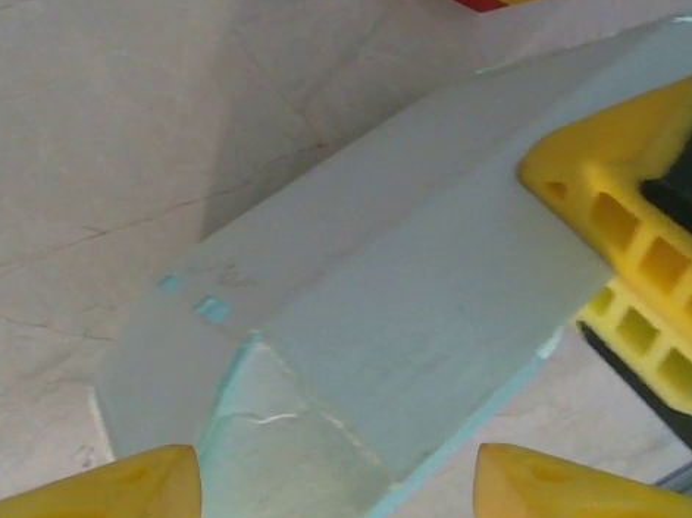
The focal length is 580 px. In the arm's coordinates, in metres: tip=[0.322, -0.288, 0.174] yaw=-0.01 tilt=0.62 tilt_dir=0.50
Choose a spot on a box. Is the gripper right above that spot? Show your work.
Box: at (370, 329)
Where the gripper would land: (308, 451)
Error right in the image ≈ 0.015 m
Error up in the image ≈ 0.018 m
Image right, in the arm's axes = (cos(yaw), sin(yaw)) = (cos(-0.01), sin(-0.01)) = (1.000, -0.010)
Image up, in the arm's axes = (-sin(yaw), cos(yaw)) = (0.010, 1.000)
Move = error right × image right + error up × image up = 0.015 × (1.000, -0.010) + 0.018 × (0.010, 1.000) = (0.015, 0.018) m
Target = tip + move = (0.322, -0.288) + (0.015, 0.018) = (0.337, -0.270) m
Distance to move = √(0.015² + 0.018²) = 0.023 m
Lined up (within 0.02 m)? 0.023 ≥ 0.02, so no
